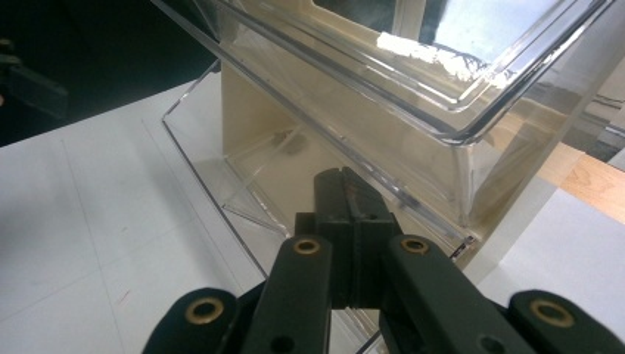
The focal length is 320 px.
How far off is the point at <37, 263> from whoever took this picture? I need it in cm.
Answer: 28.4 cm
From where this photo was taken, how far away is the point at <53, 224>? I need it in cm.
Answer: 31.2 cm
How far does the point at <103, 337> lie from the point of view of this shot? I need it in cm.
Answer: 23.9 cm
How far is the point at <565, 214> from the point at <103, 337>? I need it in cm.
Answer: 40.3 cm
From this vantage point, how far off is the point at <532, 227>? I need it in cm.
Answer: 28.5 cm
What's the range from the camera to the point at <77, 158>? I need it in cm.
Answer: 37.6 cm
Between the point at <77, 158> and the point at <53, 224>, how far is it? I need it in cm.
Answer: 9.8 cm
Tell me how far into the scene the point at <92, 180> sits, measured from the camera. I need it in cm.
Answer: 35.1 cm
